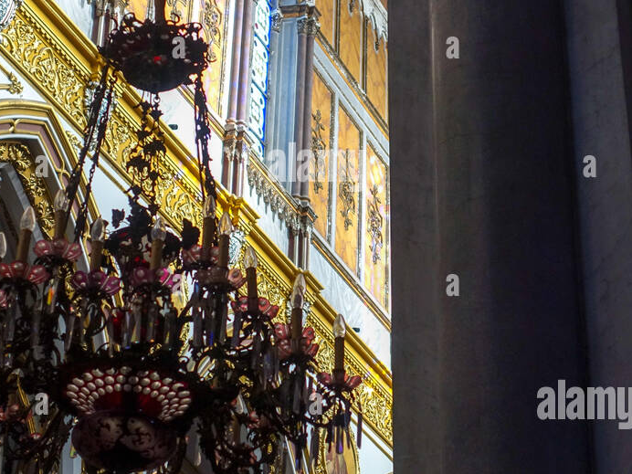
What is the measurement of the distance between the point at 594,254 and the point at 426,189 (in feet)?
1.43

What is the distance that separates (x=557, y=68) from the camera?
2.75 meters

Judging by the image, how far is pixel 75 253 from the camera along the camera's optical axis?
648 cm

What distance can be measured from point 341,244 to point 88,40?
18.3 ft

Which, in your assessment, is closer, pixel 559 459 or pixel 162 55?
pixel 559 459

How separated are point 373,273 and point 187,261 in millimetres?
9617

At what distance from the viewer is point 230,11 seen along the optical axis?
13.1m

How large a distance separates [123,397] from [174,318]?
1.48 feet

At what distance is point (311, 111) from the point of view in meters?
14.5

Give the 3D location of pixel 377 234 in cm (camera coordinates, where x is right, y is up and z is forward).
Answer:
(76, 3, 1630)

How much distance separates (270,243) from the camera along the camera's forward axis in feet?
42.2

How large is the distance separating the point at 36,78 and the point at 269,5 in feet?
18.1

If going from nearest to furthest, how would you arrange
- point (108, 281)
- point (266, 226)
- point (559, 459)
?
point (559, 459) < point (108, 281) < point (266, 226)

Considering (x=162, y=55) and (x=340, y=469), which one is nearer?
(x=162, y=55)

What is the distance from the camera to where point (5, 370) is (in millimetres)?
6531

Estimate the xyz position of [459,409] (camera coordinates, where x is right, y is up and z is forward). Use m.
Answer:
(0.26, -0.31, 2.41)

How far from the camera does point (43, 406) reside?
7424mm

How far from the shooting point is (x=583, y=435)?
2.39 metres

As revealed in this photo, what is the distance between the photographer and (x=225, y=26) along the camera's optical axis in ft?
42.3

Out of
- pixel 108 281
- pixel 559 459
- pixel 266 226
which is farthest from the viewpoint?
pixel 266 226

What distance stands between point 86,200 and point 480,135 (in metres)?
5.11

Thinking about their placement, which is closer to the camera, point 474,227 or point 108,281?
point 474,227

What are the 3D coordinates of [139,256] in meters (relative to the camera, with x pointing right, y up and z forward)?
(-0.91, -0.10, 6.78)
